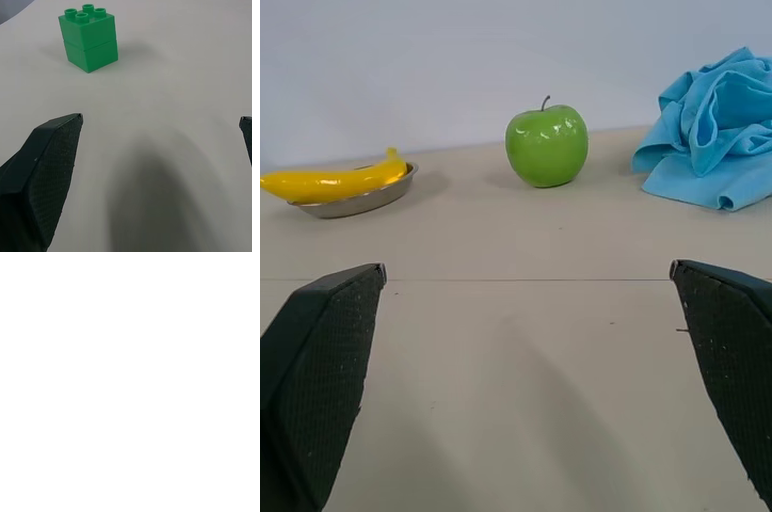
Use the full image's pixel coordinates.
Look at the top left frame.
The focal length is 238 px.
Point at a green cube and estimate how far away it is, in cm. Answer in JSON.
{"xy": [88, 38], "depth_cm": 19.9}
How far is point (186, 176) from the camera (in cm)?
12.7
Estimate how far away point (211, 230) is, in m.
0.105
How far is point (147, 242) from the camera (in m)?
0.103
